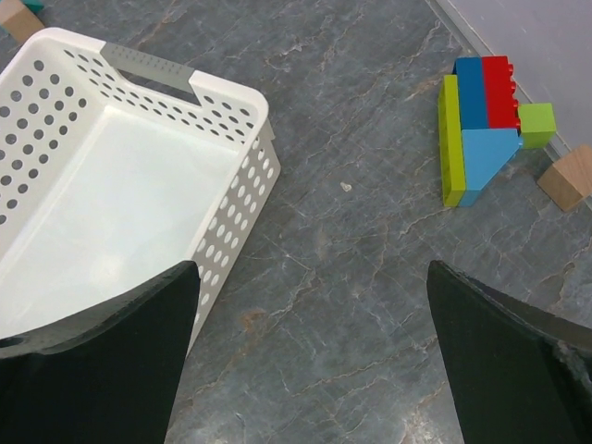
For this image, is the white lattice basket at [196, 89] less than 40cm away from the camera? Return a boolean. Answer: true
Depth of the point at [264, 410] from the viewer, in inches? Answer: ~10.7in
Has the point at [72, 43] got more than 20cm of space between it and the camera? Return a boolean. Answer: true
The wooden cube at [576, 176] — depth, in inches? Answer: ~10.2in
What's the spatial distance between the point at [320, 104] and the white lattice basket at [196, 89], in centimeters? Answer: ~11.4cm
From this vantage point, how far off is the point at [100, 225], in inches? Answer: ~13.4in
